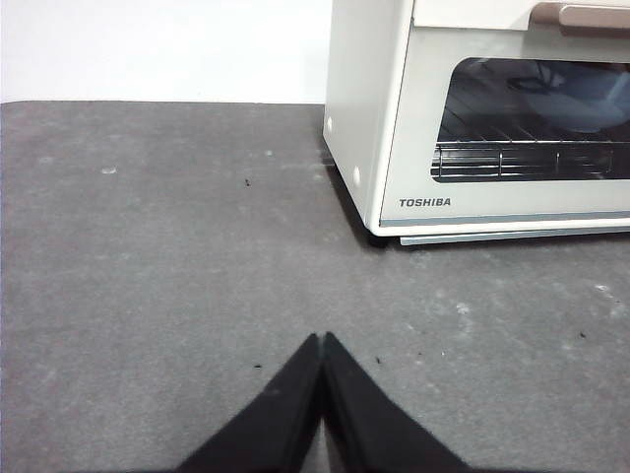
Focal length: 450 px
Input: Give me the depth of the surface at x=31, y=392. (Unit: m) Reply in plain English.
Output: 0.248 metres, roughly.
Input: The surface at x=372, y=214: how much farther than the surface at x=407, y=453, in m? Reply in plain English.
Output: Around 0.280 metres, I think.
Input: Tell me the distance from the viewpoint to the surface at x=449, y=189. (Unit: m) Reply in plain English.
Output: The camera is 0.342 metres from the surface at x=449, y=189.
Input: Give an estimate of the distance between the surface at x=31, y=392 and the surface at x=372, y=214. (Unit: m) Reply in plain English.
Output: My estimate is 0.246 metres.
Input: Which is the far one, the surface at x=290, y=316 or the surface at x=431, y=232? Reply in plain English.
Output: The surface at x=431, y=232 is further away.
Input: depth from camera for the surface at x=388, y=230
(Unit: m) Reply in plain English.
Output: Looks like 0.352 metres.
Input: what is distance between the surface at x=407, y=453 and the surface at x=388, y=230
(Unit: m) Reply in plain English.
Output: roughly 0.290 metres
